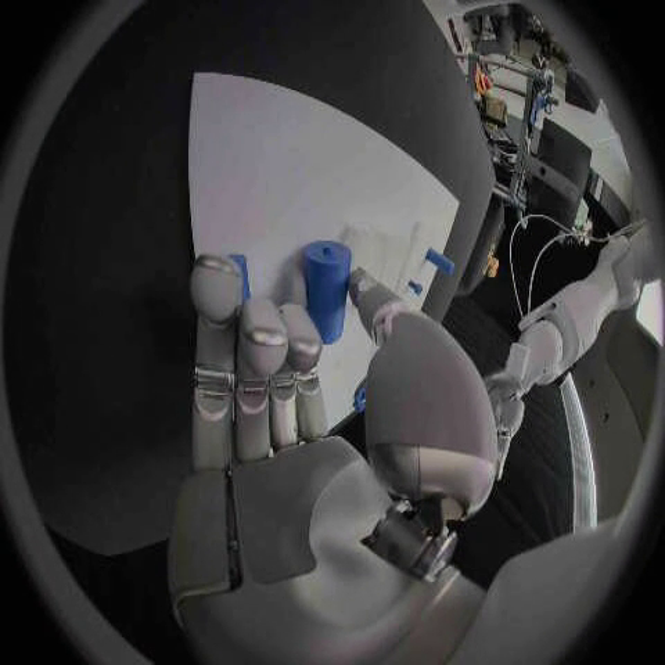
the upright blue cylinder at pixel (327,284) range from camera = 4.8 inches
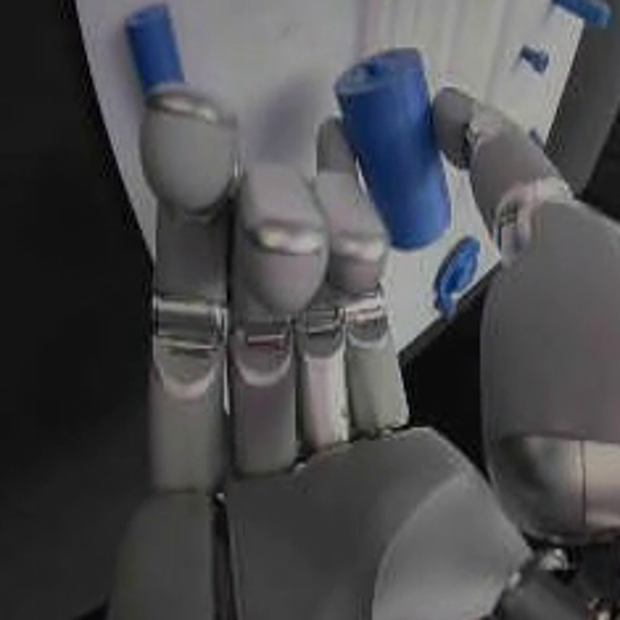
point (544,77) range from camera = 8.9 inches
